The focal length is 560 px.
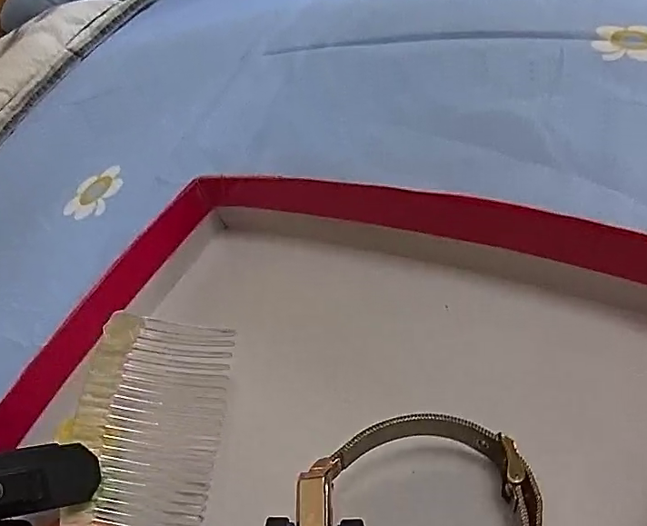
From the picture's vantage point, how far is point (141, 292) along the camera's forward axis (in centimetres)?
22.3

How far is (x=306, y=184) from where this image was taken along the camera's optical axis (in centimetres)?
21.0

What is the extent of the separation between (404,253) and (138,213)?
0.155 m

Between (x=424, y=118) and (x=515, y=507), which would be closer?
(x=515, y=507)

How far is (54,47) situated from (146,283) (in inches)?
20.26

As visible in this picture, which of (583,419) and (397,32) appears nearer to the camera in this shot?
(583,419)

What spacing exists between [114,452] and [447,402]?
10.5 cm

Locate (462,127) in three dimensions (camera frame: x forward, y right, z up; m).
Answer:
(0.240, 0.061, 0.062)

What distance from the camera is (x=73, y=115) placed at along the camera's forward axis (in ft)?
1.481

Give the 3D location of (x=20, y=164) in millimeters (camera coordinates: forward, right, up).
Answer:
(428, -255, 97)

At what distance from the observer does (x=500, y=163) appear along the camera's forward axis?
0.215 m

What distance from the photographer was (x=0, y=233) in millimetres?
351

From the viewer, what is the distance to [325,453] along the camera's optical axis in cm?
15.2

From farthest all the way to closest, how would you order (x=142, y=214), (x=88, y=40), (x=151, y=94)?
(x=88, y=40) → (x=151, y=94) → (x=142, y=214)

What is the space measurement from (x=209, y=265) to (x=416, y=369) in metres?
0.106

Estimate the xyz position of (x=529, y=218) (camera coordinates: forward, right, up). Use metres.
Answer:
(0.160, 0.061, 0.015)

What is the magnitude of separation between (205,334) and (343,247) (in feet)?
0.196

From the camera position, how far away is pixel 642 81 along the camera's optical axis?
0.226 meters

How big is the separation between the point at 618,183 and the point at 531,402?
9.9cm

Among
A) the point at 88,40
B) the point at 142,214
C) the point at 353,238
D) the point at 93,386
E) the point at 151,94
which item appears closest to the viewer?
the point at 93,386

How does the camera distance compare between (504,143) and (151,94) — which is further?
(151,94)

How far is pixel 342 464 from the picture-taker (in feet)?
0.432

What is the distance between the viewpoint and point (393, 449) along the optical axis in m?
0.146
